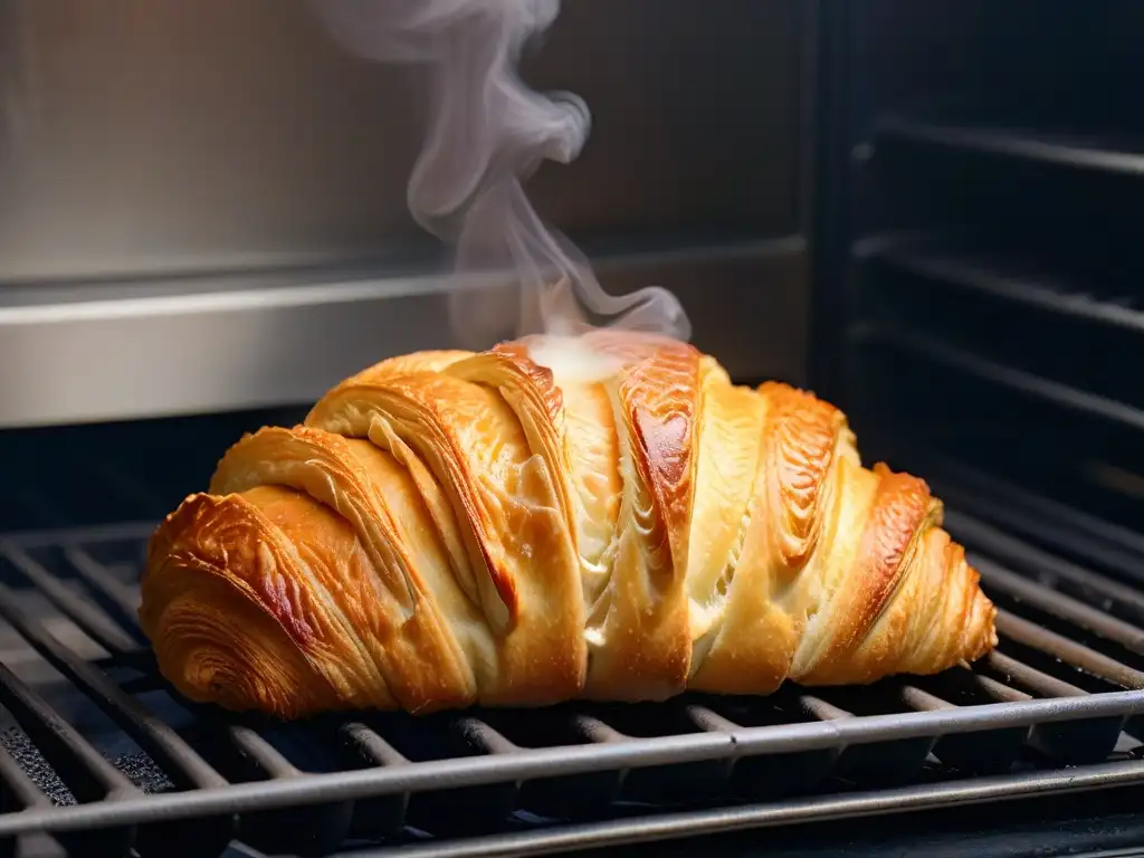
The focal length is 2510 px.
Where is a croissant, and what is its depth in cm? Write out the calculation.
Pixel: (552, 542)
Endpoints: (151, 554), (946, 536)
Size in the image = √((946 - 151)² + (554 - 536)²) = 795 px
Physical size ≈ 14.7 cm
Distance from the camera = focal length · physical size / size in the image = 2510 · 14.7 / 795 = 46.4 cm
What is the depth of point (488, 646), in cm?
45.8
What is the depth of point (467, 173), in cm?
56.2
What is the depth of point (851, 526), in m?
0.480
